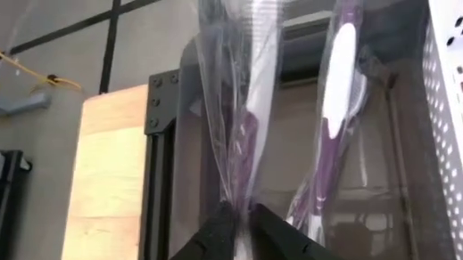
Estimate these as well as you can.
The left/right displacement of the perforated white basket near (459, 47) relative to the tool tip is 0.152 m to the right.
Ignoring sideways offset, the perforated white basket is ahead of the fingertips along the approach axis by 0.108 m.
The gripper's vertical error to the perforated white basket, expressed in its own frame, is 0.063 m up.
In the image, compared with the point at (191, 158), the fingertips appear lower.
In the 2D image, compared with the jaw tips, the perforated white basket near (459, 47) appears higher.
